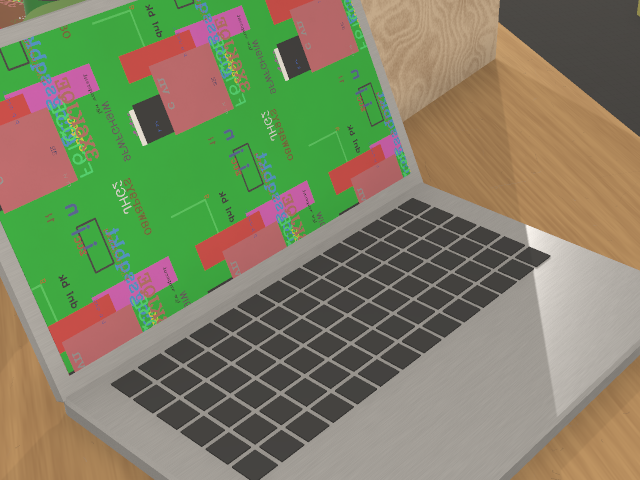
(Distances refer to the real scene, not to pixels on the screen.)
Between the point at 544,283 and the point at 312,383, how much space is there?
168mm

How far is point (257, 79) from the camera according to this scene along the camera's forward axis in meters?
0.674

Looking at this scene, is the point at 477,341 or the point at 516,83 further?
the point at 516,83

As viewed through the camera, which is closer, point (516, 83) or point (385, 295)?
point (385, 295)

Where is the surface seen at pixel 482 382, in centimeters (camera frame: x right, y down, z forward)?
(8.8, 7.7, 58.1)

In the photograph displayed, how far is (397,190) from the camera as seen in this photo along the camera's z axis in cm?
75.1

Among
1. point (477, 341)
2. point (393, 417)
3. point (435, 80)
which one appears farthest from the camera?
point (435, 80)

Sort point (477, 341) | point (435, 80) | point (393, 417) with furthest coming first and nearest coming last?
1. point (435, 80)
2. point (477, 341)
3. point (393, 417)

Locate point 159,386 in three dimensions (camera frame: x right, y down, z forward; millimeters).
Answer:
(-87, 79, 582)

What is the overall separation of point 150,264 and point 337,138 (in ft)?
0.552

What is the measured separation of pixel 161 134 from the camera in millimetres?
625

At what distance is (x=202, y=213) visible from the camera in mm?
641

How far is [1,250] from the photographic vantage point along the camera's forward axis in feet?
1.830

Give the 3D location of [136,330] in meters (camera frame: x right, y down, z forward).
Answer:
(-0.103, 0.051, 0.607)

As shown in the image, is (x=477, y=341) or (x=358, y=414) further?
(x=477, y=341)

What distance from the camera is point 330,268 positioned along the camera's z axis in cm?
67.5

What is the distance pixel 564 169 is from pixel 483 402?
0.949 feet

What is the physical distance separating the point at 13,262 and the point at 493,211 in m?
0.326

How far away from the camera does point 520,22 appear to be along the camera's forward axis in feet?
9.005

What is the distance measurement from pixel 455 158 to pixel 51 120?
13.59 inches

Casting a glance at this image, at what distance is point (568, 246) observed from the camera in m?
0.693

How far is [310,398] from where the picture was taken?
57.1 cm

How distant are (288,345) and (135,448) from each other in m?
0.110
